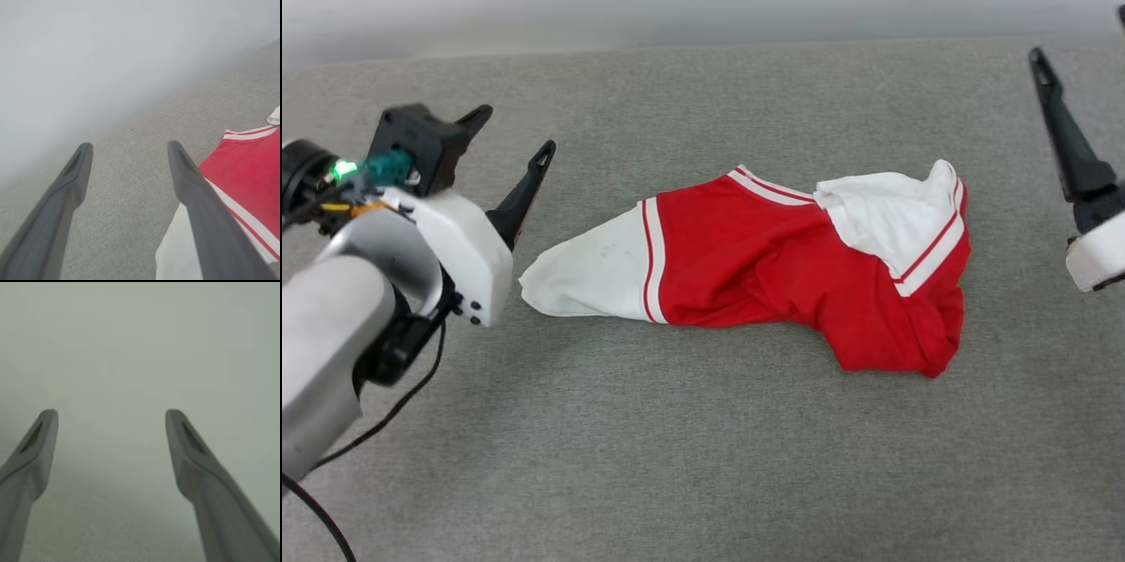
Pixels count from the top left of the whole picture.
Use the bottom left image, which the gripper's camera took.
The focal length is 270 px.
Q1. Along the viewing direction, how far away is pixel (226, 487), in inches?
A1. 3.0 in

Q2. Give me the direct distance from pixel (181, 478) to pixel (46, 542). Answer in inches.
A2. 11.4 in

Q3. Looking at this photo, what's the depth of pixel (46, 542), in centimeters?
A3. 32.0 cm

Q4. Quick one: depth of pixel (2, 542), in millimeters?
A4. 63 mm

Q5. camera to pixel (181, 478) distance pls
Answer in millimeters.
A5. 90 mm

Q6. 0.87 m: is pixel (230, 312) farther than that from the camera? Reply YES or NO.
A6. NO

